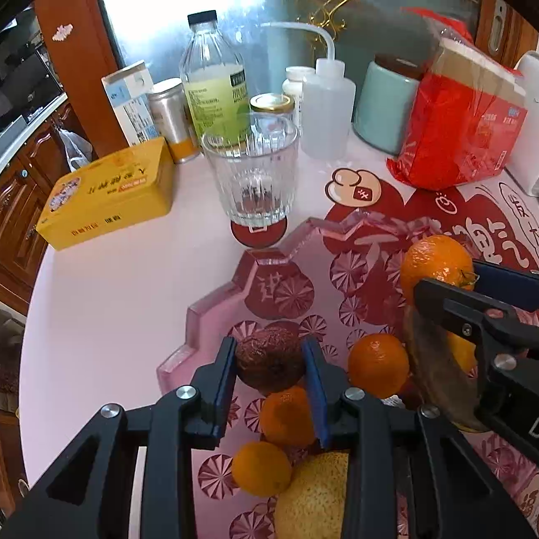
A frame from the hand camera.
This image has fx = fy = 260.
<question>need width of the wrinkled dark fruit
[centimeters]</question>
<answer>2.9</answer>
